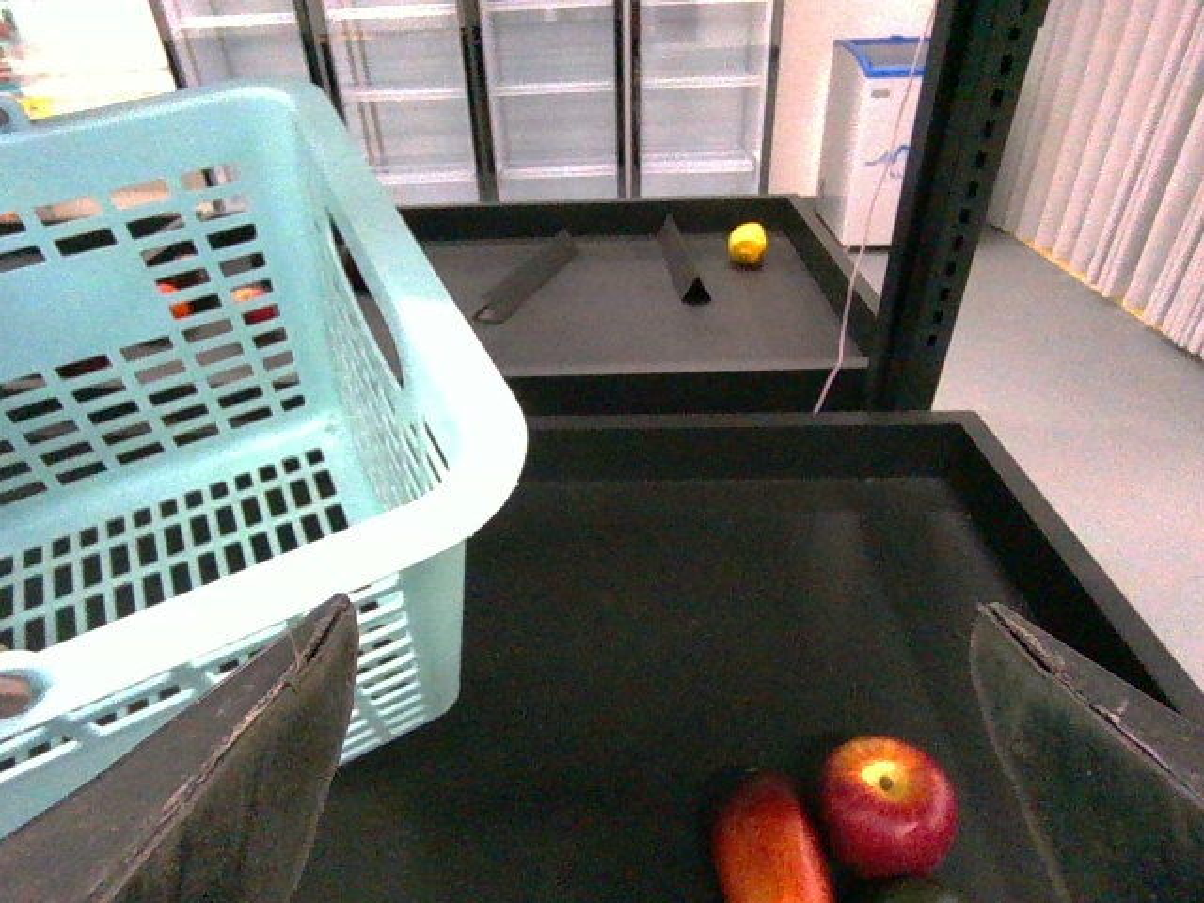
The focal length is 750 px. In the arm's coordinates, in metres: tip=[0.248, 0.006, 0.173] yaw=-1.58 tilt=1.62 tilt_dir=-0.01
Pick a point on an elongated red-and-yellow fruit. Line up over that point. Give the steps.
Elongated red-and-yellow fruit: at (770, 849)
Spot straight below the gripper: below the image
Gap right in the image: about 0.077 m
Gap up in the image: about 0.199 m
Image right, in the arm's axes = (cos(yaw), sin(yaw)) = (cos(-1.58), sin(-1.58)) = (-0.009, -1.000)
Image up, in the arm's axes = (-sin(yaw), cos(yaw)) = (1.000, -0.009)
Move = gap right * image right + gap up * image up = 0.077 * (-0.009, -1.000) + 0.199 * (1.000, -0.009) = (0.198, -0.079) m
Target = tip + move = (0.248, 0.006) + (0.198, -0.079) = (0.446, -0.073) m
Length of the move = sqrt(0.198^2 + (-0.079)^2) = 0.213 m
Lined up to begin with (within 0.02 m)? 0.213 >= 0.02, so no
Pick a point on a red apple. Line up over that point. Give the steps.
Red apple: at (888, 807)
Spot straight below the gripper: below the image
Gap right in the image: about 0.148 m
Gap up in the image: about 0.215 m
Image right, in the arm's axes = (cos(yaw), sin(yaw)) = (cos(-1.58), sin(-1.58)) = (-0.009, -1.000)
Image up, in the arm's axes = (-sin(yaw), cos(yaw)) = (1.000, -0.009)
Move = gap right * image right + gap up * image up = 0.148 * (-0.009, -1.000) + 0.215 * (1.000, -0.009) = (0.214, -0.150) m
Target = tip + move = (0.248, 0.006) + (0.214, -0.150) = (0.462, -0.144) m
Length of the move = sqrt(0.214^2 + (-0.150)^2) = 0.261 m
Lined up to begin with (within 0.02 m)? 0.261 >= 0.02, so no
